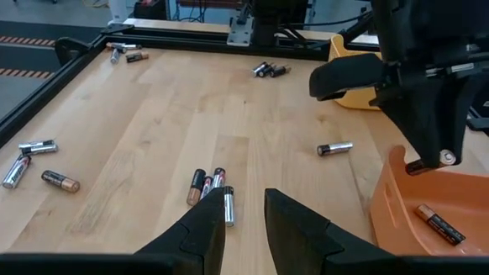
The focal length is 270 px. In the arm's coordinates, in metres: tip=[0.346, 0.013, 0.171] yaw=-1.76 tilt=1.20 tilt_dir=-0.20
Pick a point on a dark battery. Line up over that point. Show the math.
Dark battery: pixel (452, 235)
Spot straight below the gripper: below the picture
Error right in the picture ≈ 0.235 m
Error up in the picture ≈ 0.088 m
Picture right, in the arm's axes = (cos(yaw), sin(yaw)) = (cos(-1.76), sin(-1.76)) = (-0.188, -0.982)
Picture up, in the arm's axes = (-sin(yaw), cos(yaw)) = (0.982, -0.188)
Move = error right * picture right + error up * picture up = 0.235 * (-0.188, -0.982) + 0.088 * (0.982, -0.188) = (0.042, -0.247) m
Target = tip + move = (0.346, 0.013) + (0.042, -0.247) = (0.388, -0.234) m
Distance to move = sqrt(0.042^2 + (-0.247)^2) = 0.251 m
Lined up to begin with (within 0.02 m)? 0.251 >= 0.02, so no
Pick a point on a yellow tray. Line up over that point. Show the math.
Yellow tray: pixel (357, 97)
Spot straight below the gripper: below the picture
Error right in the picture ≈ 0.218 m
Error up in the picture ≈ 0.334 m
Picture right, in the arm's axes = (cos(yaw), sin(yaw)) = (cos(-1.76), sin(-1.76)) = (-0.188, -0.982)
Picture up, in the arm's axes = (-sin(yaw), cos(yaw)) = (0.982, -0.188)
Move = error right * picture right + error up * picture up = 0.218 * (-0.188, -0.982) + 0.334 * (0.982, -0.188) = (0.287, -0.277) m
Target = tip + move = (0.346, 0.013) + (0.287, -0.277) = (0.633, -0.264) m
Distance to move = sqrt(0.287^2 + (-0.277)^2) = 0.399 m
Lined up to begin with (within 0.02 m)? 0.399 >= 0.02, so no
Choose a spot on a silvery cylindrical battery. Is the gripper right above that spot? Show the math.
Silvery cylindrical battery: pixel (327, 150)
Spot straight below the gripper: below the picture
Error right in the picture ≈ 0.139 m
Error up in the picture ≈ 0.221 m
Picture right, in the arm's axes = (cos(yaw), sin(yaw)) = (cos(-1.76), sin(-1.76)) = (-0.188, -0.982)
Picture up, in the arm's axes = (-sin(yaw), cos(yaw)) = (0.982, -0.188)
Move = error right * picture right + error up * picture up = 0.139 * (-0.188, -0.982) + 0.221 * (0.982, -0.188) = (0.191, -0.178) m
Target = tip + move = (0.346, 0.013) + (0.191, -0.178) = (0.537, -0.165) m
Distance to move = sqrt(0.191^2 + (-0.178)^2) = 0.261 m
Lined up (within 0.02 m)? 0.261 >= 0.02, so no
